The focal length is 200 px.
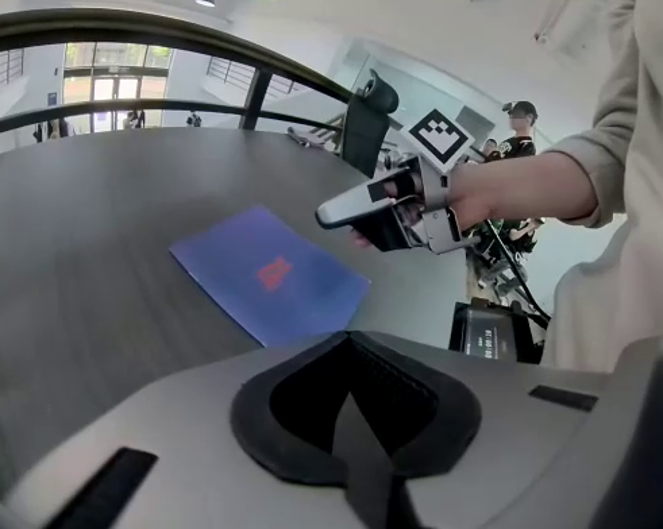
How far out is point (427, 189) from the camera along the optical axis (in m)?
0.184

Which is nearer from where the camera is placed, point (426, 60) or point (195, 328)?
point (195, 328)

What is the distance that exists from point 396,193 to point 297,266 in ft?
0.505

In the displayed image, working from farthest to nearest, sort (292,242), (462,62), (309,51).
(309,51) → (462,62) → (292,242)

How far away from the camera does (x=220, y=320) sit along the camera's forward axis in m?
0.195

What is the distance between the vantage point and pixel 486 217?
20.4cm

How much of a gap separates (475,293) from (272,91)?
5584 millimetres

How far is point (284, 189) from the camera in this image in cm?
40.0

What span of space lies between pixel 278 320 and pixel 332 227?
11.9 cm

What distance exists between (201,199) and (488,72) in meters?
3.763

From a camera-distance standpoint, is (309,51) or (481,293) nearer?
(481,293)

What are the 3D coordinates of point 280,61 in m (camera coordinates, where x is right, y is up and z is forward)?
(-0.203, 0.709, 0.506)

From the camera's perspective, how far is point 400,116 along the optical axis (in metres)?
3.371

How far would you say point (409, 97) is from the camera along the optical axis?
307.7cm

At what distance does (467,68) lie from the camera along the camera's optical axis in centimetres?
172.9

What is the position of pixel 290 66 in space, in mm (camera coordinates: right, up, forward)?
(-173, 734, 552)

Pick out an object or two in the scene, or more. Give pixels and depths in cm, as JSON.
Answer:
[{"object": "notebook", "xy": [269, 275], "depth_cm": 24.3}]

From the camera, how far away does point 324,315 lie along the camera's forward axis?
24.0cm
